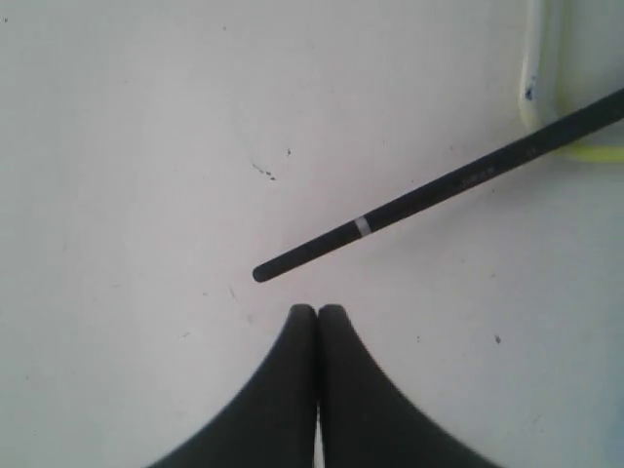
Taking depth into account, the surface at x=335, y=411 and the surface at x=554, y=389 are 0.23 meters apart.
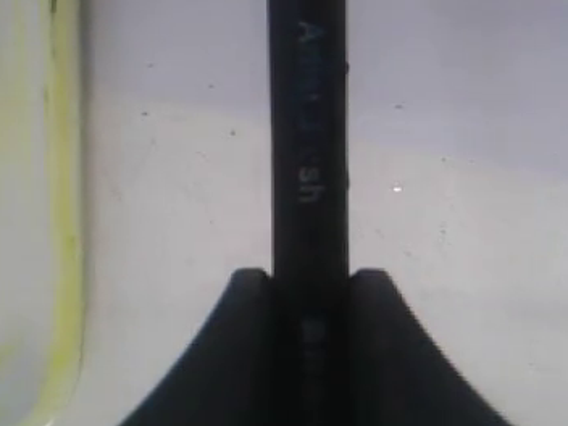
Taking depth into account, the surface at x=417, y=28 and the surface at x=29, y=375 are 0.13 meters apart.
